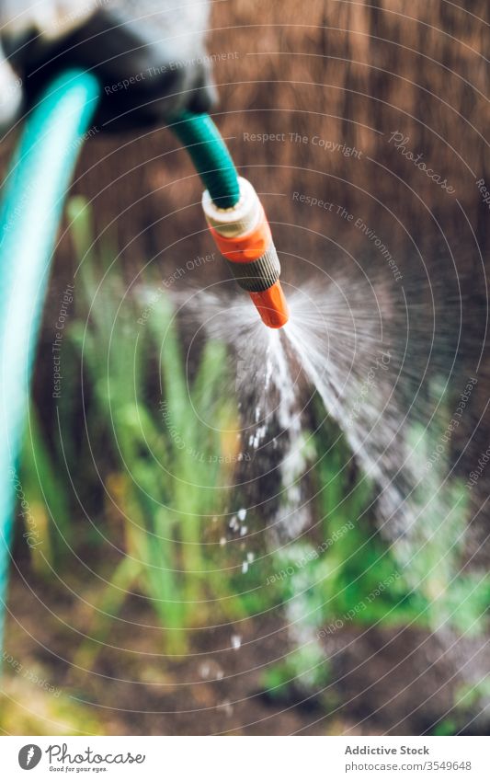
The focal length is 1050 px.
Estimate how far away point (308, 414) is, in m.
0.679
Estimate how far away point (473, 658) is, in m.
0.691
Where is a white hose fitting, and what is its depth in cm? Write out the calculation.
Location: (235, 213)
Opposite edges: (207, 222), (259, 202)
Apparent size = √((259 - 207)² + (222 - 202)²) = 56 px
Real size ≈ 3.2 cm
Distance from the camera = focal length × real size / apparent size = 1050 × 3.2 / 56 = 60.0 cm
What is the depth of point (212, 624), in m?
0.700
